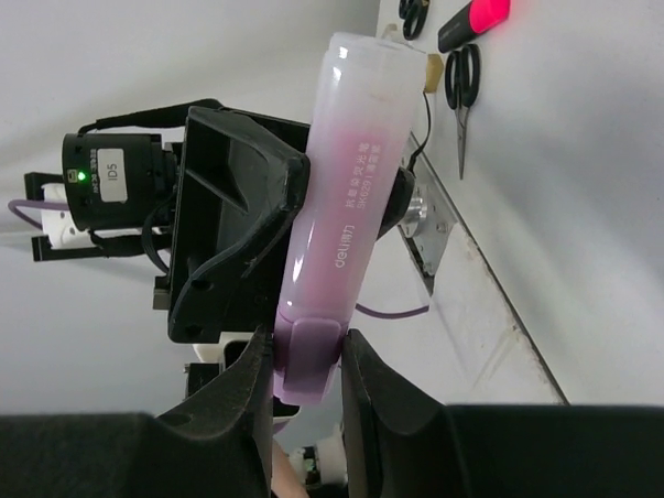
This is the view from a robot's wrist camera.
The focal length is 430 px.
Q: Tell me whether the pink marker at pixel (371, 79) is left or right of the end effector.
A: Right.
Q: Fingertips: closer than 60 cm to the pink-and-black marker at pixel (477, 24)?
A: Yes.
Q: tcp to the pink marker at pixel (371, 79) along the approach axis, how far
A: 0.011 m.
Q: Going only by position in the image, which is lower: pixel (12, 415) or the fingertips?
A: Pixel (12, 415).
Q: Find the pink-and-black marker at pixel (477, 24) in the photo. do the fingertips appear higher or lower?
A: Lower.
